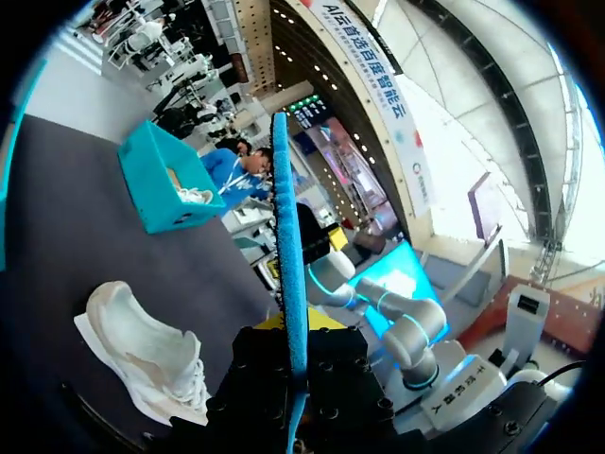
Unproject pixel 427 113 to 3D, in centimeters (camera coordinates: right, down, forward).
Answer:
(424.4, -393.0, 480.9)

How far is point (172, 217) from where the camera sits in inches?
16.93

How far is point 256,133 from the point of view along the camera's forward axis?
22.315 feet

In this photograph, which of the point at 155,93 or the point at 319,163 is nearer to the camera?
the point at 155,93

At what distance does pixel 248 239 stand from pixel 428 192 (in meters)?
6.762

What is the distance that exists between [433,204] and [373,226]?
240.3cm

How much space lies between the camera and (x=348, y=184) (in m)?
6.801

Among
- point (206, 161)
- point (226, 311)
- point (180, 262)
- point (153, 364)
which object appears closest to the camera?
point (153, 364)

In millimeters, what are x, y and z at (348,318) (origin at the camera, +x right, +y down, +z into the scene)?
(1016, 1836, 3892)

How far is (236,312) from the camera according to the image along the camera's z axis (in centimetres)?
63.0

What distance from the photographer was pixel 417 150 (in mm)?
5474

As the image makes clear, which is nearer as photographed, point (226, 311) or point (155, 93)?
point (226, 311)

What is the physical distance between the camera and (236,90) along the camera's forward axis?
5.869 meters

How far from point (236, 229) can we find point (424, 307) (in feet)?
8.448

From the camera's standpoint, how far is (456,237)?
16.629ft

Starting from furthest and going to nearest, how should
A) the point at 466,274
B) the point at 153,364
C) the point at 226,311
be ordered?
the point at 466,274 > the point at 226,311 > the point at 153,364

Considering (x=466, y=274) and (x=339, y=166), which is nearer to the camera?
(x=466, y=274)

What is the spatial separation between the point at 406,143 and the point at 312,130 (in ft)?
10.971

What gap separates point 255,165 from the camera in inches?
54.97

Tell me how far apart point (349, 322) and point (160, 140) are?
4.196 metres

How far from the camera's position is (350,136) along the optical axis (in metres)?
6.615

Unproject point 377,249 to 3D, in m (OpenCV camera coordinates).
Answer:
(2.343, 0.529, 5.757)

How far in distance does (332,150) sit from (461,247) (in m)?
5.398
